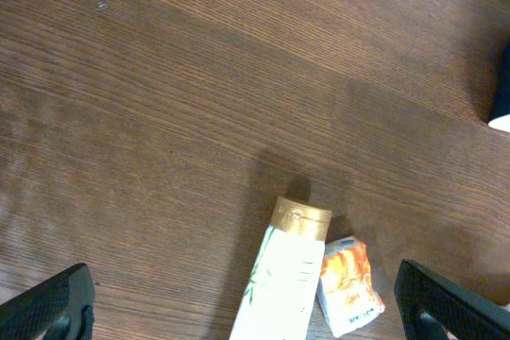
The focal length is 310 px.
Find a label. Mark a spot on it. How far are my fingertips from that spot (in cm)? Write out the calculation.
Where the fingertips would meet: pixel (243, 279), depth ≈ 9.5 cm
Label: pixel (276, 308), depth ≈ 24.3 cm
Forward = object depth − fingertip depth = 24.3 − 9.5 = 14.8 cm
Right of the fingertips ≈ 2.4 cm
Down from the fingertips ≈ 7.6 cm
Straight-line distance = √(forward² + right² + down²) = √(14.8² + 2.4² + 7.6²) = 16.8 cm
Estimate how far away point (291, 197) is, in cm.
28.7
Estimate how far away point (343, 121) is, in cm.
29.3
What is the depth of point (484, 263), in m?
0.326
